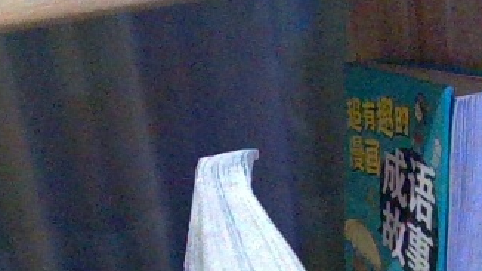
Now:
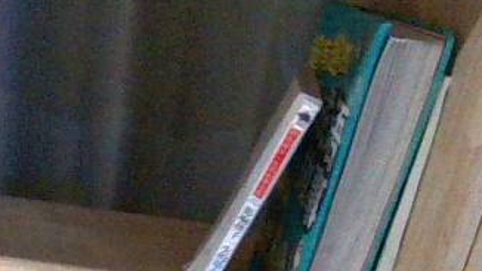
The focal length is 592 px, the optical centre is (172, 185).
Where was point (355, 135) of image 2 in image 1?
[450, 192]
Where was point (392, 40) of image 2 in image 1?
[458, 100]
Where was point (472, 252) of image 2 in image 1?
out of view
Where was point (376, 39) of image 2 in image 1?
[442, 103]
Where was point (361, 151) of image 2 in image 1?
[458, 204]
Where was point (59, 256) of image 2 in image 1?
out of view
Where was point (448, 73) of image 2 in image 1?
out of view
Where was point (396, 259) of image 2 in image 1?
out of view
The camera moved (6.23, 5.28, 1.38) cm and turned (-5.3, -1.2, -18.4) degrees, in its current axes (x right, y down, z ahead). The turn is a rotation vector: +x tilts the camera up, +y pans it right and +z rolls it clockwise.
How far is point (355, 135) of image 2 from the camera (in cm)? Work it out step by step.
Match in image 1: (450, 192)
Lens distortion: small
With the camera's turn undone = (450, 192) rotated by (5.3, 1.2, 18.4) degrees = (456, 228)
Parallax in x = 456 − 355 = 101 px
Pixels from centre = 456 − 172 = 284 px
Depth = (focal length × move right − pixels from centre × move ahead) ÷ parallax = (592 × 6.23 − 284 × 1.38) ÷ 101 = (3688.16 − 391.92) ÷ 101 = 3296.24 ÷ 101 = 32.6 cm
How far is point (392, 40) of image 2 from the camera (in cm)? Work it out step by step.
Match in image 1: (458, 100)
Lens distortion: small
With the camera's turn undone = (458, 100) rotated by (5.3, 1.2, 18.4) degrees = (498, 142)
Parallax in x = 498 − 392 = 106 px
Pixels from centre = 498 − 172 = 326 px
Depth = (focal length × move right − pixels from centre × move ahead) ÷ parallax = (592 × 6.23 − 326 × 1.38) ÷ 106 = (3688.16 − 449.88) ÷ 106 = 3238.28 ÷ 106 = 30.5 cm
